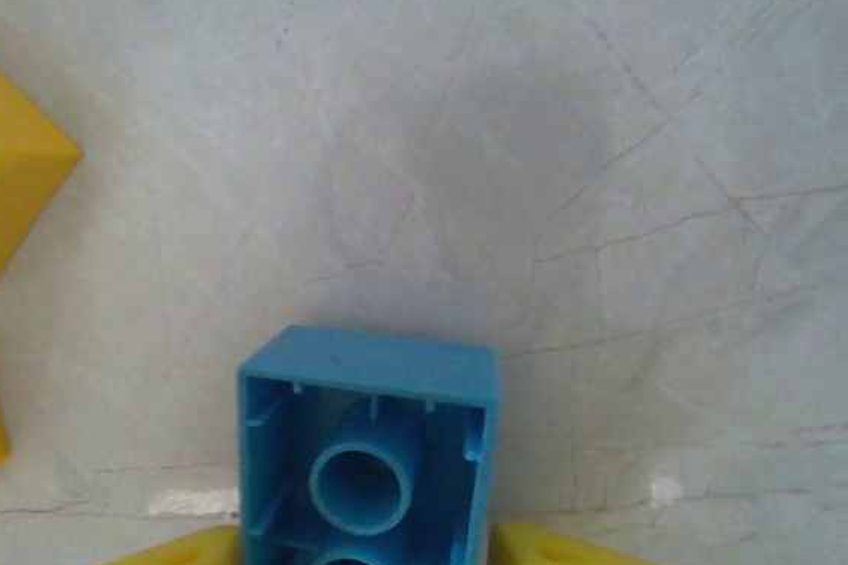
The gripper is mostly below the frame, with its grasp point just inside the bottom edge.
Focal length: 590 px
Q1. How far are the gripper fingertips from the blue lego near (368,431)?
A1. approximately 1.3 inches

